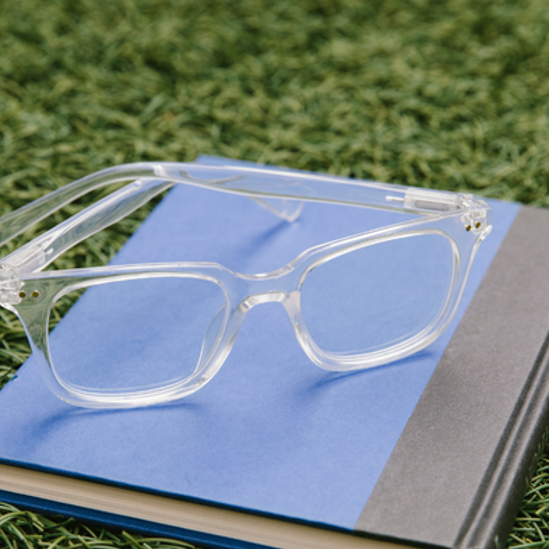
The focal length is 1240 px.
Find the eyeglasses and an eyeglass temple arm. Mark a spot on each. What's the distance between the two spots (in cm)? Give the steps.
Eyeglasses: pixel (214, 301), depth ≈ 36.6 cm
Eyeglass temple arm: pixel (227, 179), depth ≈ 35.6 cm
Offset in the image plane ≈ 3.5 cm
Depth offset = 36.6 - 35.6 = 1.0 cm
Straight-line distance = √(offset in the image plane² + depth offset²) = √(3.5² + 1.0²) = 3.6 cm
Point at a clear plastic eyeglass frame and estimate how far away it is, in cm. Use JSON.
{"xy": [235, 288], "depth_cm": 33.6}
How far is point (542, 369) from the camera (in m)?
0.34
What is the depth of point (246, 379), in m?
0.34
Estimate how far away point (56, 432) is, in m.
0.32
